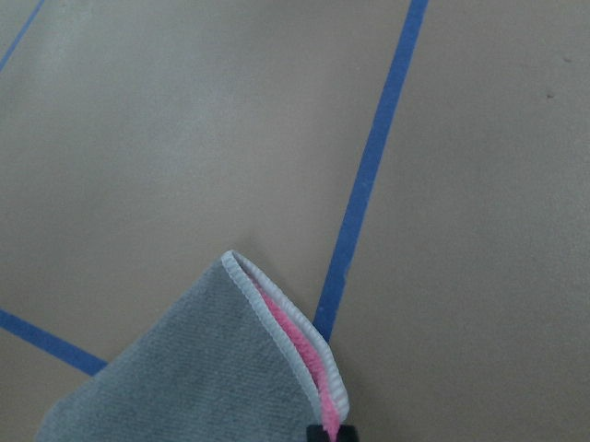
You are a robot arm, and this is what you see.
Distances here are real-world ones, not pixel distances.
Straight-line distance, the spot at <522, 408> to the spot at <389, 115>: 14.6 centimetres.
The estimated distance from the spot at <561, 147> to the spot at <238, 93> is 18.5 centimetres.
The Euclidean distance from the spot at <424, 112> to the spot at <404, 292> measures 9.4 centimetres.
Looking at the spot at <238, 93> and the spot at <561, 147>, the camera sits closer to the spot at <561, 147>.
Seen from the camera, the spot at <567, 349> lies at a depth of 15.7 centimetres.
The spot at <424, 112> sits 21.8 centimetres from the camera.
